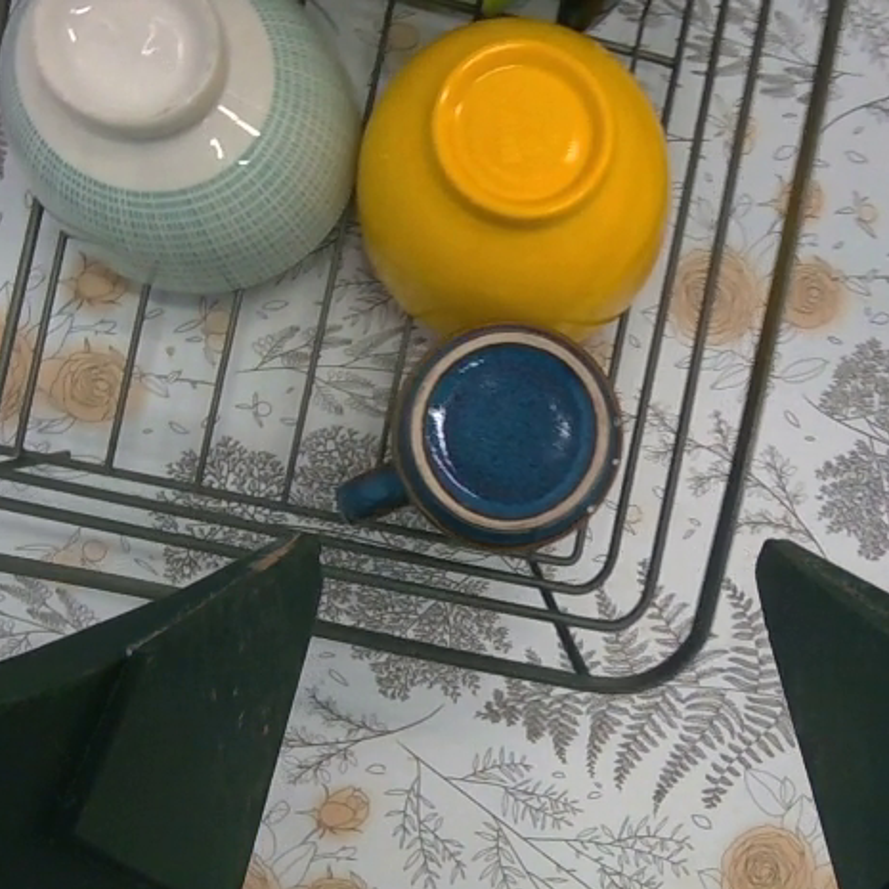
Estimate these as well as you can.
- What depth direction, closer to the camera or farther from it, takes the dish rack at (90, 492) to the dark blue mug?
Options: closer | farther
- closer
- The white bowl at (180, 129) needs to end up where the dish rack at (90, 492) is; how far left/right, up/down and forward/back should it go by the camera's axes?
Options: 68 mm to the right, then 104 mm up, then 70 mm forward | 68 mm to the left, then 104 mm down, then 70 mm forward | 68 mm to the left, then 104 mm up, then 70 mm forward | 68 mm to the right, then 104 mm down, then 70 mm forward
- 68 mm to the left, then 104 mm down, then 70 mm forward
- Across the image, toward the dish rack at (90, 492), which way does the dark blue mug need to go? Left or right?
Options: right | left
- left
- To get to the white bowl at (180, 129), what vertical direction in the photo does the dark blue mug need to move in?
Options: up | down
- up
